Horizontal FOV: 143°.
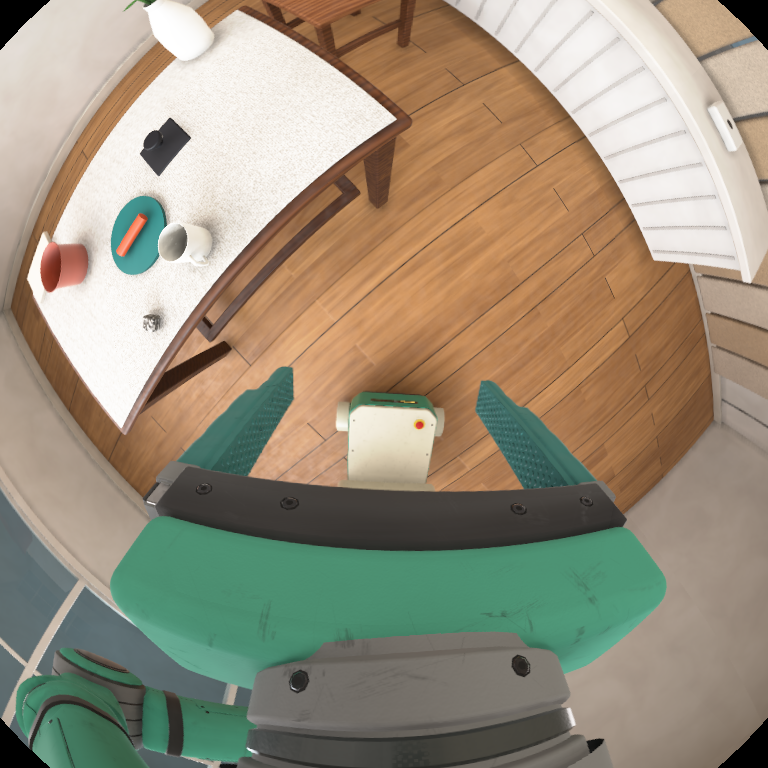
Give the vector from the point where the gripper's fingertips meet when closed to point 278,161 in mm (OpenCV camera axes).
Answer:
(-198, -416, 232)

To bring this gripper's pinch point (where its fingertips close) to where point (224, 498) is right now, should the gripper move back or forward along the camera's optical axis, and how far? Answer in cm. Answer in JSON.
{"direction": "back", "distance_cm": 14.2}

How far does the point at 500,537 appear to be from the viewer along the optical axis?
0.202ft

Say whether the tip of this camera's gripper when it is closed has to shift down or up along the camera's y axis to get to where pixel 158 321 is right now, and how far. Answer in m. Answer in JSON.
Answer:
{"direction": "up", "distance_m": 0.138}

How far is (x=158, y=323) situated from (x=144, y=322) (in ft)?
0.11

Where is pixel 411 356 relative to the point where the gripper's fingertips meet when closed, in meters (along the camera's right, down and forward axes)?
(0.120, -0.126, 1.145)

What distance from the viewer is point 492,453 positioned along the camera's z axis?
60.84 inches

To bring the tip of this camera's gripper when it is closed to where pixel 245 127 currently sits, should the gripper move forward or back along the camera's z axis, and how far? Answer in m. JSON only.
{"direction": "forward", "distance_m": 0.198}

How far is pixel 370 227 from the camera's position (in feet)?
3.79

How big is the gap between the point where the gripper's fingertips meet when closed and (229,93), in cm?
70.1

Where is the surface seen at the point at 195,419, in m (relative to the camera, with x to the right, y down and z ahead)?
(-1.028, 0.194, 1.448)

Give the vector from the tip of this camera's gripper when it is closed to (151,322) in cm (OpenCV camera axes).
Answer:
(-49.2, -13.4, 30.0)

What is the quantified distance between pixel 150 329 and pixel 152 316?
0.092 feet

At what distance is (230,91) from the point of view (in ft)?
1.20

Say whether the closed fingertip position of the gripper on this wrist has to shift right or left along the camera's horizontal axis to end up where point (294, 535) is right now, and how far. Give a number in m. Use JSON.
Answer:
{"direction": "left", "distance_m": 0.022}

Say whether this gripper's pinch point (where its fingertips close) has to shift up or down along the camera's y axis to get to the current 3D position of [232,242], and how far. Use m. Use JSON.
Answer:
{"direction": "up", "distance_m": 0.273}

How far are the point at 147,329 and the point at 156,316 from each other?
0.04 m

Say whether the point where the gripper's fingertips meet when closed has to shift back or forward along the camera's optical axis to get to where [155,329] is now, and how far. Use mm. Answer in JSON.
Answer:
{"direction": "forward", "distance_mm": 314}

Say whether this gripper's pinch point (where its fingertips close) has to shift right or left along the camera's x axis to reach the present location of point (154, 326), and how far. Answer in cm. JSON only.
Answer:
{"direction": "left", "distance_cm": 48.9}

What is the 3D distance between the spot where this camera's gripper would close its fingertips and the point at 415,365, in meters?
1.17
